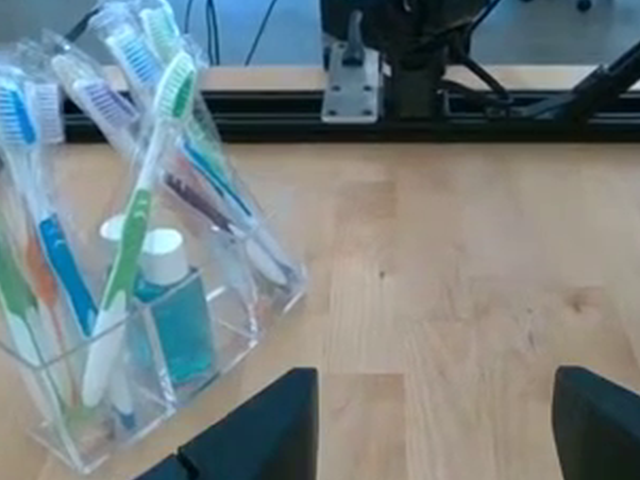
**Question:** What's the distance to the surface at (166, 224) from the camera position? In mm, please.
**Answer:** The camera is 376 mm from the surface at (166, 224).

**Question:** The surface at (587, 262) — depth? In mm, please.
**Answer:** The camera is 472 mm from the surface at (587, 262).

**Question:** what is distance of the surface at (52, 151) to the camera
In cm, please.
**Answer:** That's 33.2 cm.

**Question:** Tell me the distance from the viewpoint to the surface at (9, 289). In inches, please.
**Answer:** Estimated at 12.5 in.

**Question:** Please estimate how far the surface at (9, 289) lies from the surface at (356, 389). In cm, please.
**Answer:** I'd say 18.6 cm.

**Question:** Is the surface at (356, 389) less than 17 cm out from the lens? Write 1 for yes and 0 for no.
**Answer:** 0

